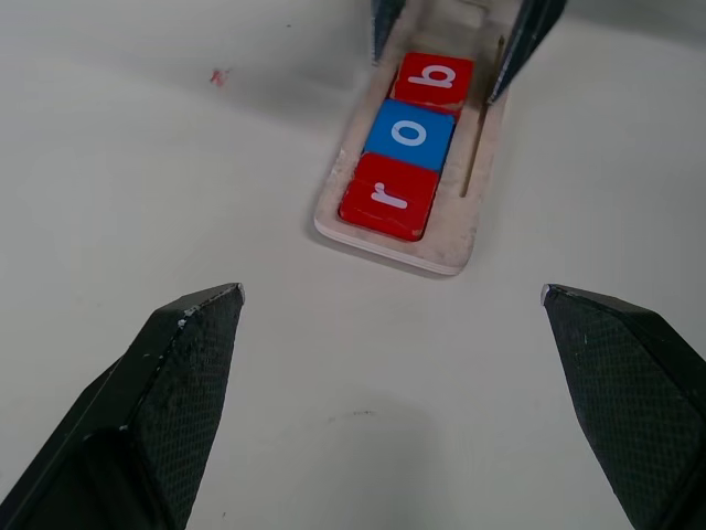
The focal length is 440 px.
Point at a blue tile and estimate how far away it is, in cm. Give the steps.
Pixel: (413, 135)
Opposite edges: (374, 124), (448, 145)
Size in the image = √((448 − 374)² + (145 − 124)²) = 77 px
Real size ≈ 3.0 cm
Distance from the camera = focal length × real size ÷ size in the image = 440 × 3.0 ÷ 77 = 17.1 cm
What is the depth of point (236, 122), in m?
0.175
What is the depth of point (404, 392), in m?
0.136
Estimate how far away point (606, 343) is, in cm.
7.8
